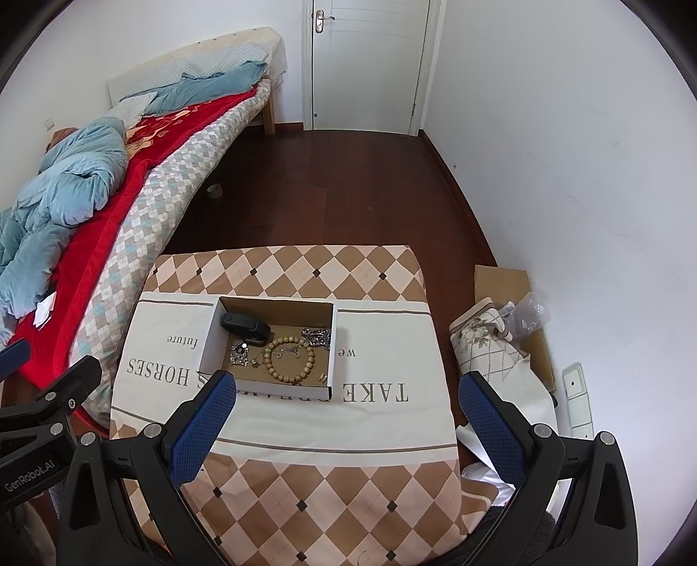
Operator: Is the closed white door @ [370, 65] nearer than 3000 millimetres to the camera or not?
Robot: Yes.
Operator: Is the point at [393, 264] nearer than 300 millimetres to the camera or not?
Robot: No.
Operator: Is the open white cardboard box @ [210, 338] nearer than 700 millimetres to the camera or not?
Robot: Yes.
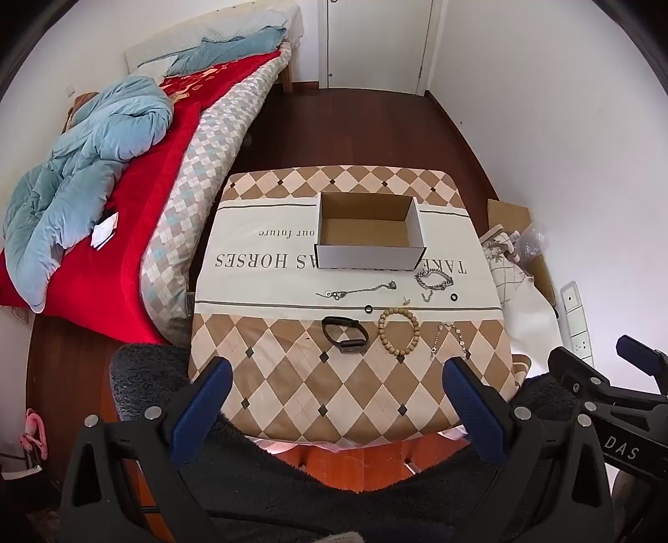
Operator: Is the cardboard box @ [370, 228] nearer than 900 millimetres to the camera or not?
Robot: Yes.
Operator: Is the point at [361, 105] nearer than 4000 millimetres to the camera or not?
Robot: Yes.
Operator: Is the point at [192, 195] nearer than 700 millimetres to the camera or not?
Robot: Yes.
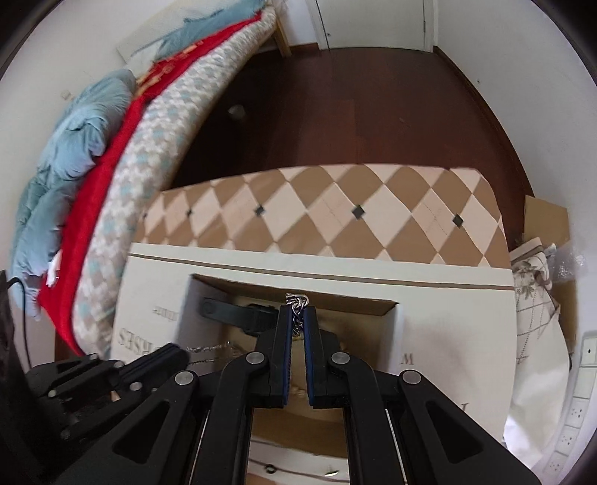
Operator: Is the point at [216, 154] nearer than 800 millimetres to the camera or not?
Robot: No.
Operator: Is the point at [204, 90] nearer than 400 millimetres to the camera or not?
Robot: No.
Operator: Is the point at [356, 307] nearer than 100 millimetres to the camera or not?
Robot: No.
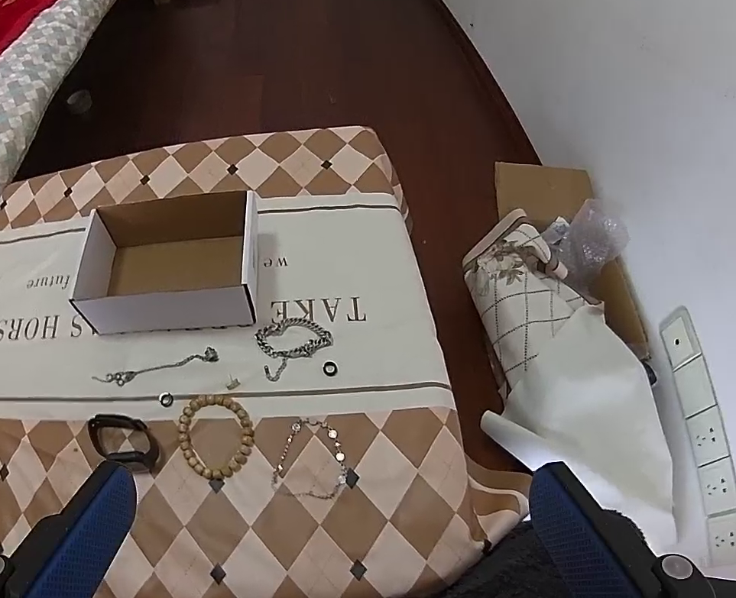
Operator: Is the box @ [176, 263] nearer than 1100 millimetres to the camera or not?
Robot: Yes.
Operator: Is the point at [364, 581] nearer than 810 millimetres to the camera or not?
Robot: Yes.
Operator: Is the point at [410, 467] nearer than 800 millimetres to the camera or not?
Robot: Yes.
